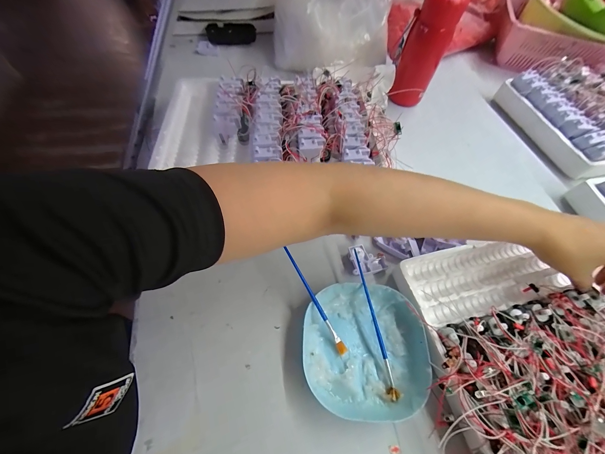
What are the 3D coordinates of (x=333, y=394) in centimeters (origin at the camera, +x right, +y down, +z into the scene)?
(3.2, 17.6, 26.6)

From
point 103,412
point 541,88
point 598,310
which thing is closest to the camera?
point 103,412

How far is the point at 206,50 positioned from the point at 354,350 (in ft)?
2.209

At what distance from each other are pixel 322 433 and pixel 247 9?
31.97 inches

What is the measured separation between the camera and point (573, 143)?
447 millimetres

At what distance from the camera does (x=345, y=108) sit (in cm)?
42.2

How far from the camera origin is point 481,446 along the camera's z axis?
0.229 meters

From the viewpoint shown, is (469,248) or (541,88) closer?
(469,248)

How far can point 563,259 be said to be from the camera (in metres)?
0.264

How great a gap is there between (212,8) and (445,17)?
0.489 meters

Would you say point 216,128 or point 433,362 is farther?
point 216,128

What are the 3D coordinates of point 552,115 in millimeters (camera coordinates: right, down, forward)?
(465, -207, 472)

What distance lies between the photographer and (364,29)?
50.5cm

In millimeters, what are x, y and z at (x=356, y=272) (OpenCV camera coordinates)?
(69, 58, 323)

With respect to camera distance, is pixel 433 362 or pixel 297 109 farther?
pixel 297 109

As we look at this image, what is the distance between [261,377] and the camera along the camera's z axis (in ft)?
0.893

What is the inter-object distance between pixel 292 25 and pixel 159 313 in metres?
0.584

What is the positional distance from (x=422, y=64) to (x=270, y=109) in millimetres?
311

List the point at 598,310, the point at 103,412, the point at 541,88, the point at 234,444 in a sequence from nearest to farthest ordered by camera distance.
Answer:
1. the point at 103,412
2. the point at 234,444
3. the point at 598,310
4. the point at 541,88

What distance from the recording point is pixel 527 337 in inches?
10.46

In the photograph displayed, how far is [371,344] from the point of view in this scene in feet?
0.973

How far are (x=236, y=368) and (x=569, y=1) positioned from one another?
949 millimetres

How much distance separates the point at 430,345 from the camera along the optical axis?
0.898 feet
